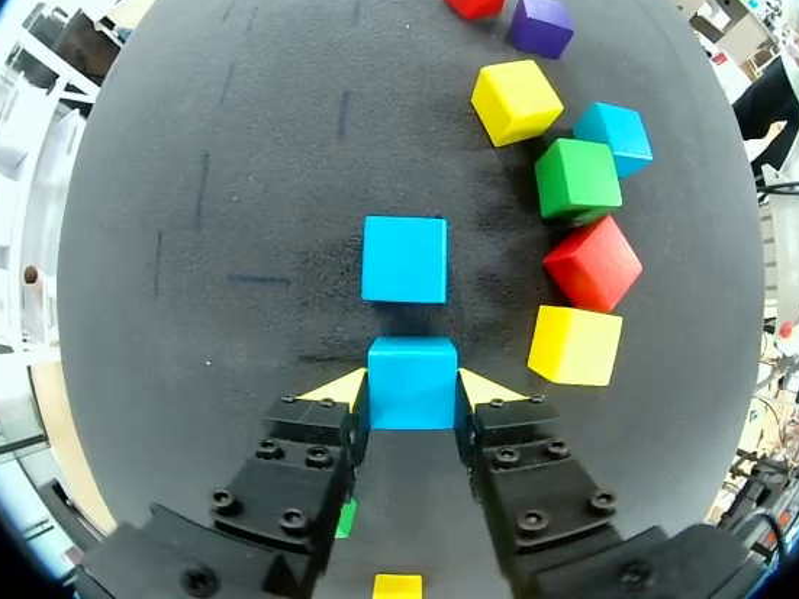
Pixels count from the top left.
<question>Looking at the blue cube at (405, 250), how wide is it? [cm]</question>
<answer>Best guess: 3 centimeters.</answer>
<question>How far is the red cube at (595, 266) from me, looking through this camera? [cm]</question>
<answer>Around 11 centimeters.</answer>
